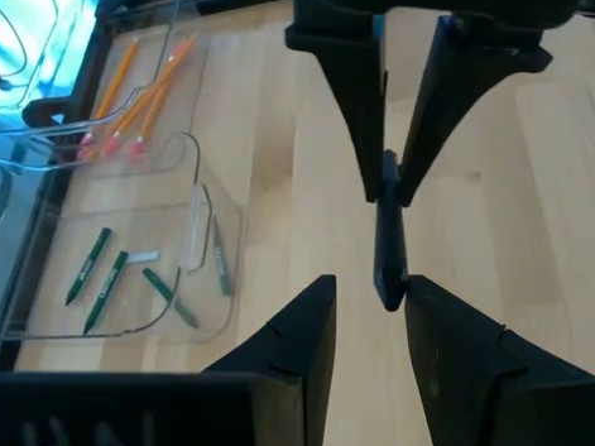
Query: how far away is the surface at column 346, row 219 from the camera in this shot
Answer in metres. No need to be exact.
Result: 0.40
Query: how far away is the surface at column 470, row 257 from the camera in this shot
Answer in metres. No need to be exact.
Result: 0.35
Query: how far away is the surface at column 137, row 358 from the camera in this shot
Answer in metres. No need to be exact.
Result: 0.40
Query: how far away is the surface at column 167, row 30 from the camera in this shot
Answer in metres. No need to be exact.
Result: 0.60
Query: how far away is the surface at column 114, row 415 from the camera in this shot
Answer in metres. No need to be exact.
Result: 0.04
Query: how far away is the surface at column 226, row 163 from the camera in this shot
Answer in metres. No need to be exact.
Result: 0.47
